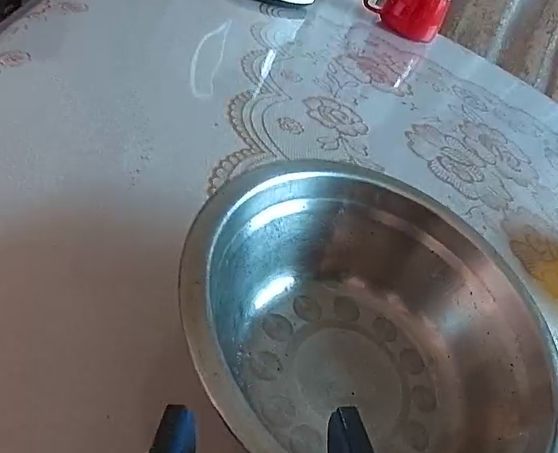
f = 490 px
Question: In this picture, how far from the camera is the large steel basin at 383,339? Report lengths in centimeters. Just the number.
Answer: 20.0

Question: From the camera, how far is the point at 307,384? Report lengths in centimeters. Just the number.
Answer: 17.9

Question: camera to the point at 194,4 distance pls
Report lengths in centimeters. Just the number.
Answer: 48.6

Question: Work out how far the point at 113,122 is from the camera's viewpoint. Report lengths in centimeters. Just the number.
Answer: 28.8

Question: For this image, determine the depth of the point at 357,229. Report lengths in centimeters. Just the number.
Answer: 21.1

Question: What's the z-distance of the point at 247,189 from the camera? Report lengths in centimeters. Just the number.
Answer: 18.0

